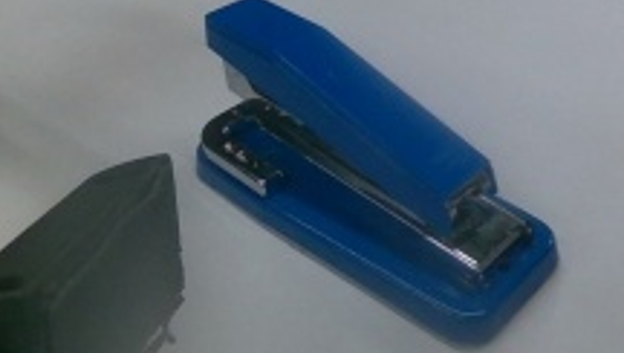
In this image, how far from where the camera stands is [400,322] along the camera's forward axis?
7.06 inches

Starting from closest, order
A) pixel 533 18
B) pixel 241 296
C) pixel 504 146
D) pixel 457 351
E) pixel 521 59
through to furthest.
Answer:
pixel 457 351 < pixel 241 296 < pixel 504 146 < pixel 521 59 < pixel 533 18

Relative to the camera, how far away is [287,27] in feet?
0.675

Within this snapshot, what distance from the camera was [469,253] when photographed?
0.562ft

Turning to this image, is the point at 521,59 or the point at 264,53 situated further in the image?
the point at 521,59

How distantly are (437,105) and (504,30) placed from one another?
7.5 cm

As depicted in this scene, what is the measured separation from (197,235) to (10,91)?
0.152 meters

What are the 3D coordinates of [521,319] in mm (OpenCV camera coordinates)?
(60, 41, 174)

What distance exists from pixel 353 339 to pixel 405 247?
0.099ft

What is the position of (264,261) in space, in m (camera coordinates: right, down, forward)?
(-0.014, 0.027, 0.204)

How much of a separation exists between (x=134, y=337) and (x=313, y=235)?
12.1 centimetres

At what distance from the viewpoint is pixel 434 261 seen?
176 mm

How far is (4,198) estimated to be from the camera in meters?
0.247

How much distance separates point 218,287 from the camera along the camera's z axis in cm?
19.8

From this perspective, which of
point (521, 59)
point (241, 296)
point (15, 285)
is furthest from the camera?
point (521, 59)

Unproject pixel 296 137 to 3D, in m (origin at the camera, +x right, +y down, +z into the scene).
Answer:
(-0.005, -0.013, 0.213)

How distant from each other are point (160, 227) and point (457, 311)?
0.344 ft

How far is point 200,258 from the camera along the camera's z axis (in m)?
0.209

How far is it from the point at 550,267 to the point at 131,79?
0.697 ft

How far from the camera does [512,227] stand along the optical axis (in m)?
0.178

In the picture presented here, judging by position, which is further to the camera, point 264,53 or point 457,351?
point 264,53

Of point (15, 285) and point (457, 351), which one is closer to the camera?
point (15, 285)

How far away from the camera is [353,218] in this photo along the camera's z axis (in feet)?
0.650
